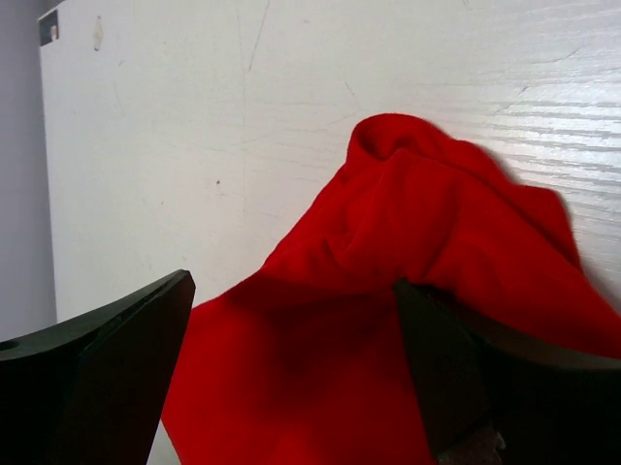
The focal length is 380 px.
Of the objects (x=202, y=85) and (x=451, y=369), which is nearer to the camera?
(x=451, y=369)

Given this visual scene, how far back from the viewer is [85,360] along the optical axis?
0.08 metres

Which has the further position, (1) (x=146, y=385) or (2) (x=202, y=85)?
(2) (x=202, y=85)

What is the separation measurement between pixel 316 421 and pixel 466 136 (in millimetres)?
120

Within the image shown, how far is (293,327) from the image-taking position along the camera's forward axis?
15.6cm

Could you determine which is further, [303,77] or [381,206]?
[303,77]

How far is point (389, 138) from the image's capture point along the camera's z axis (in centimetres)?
14.2

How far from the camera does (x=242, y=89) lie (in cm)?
21.8

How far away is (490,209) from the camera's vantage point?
0.11 metres

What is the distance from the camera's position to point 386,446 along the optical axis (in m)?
0.13

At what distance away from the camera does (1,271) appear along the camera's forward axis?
2.028ft

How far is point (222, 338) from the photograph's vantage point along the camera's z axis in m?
0.16

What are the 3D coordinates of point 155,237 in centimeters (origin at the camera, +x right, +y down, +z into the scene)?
(-13.2, 0.0, 32.3)

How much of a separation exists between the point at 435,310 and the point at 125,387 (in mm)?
85

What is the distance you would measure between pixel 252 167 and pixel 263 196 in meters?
0.02

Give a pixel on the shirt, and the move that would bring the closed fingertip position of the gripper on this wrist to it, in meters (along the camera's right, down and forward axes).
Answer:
[388,320], offset (0.036, 0.014, -0.006)

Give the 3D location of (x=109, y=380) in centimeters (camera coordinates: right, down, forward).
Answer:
(-4.7, 3.3, 8.8)

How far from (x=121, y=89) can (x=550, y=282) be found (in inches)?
14.82
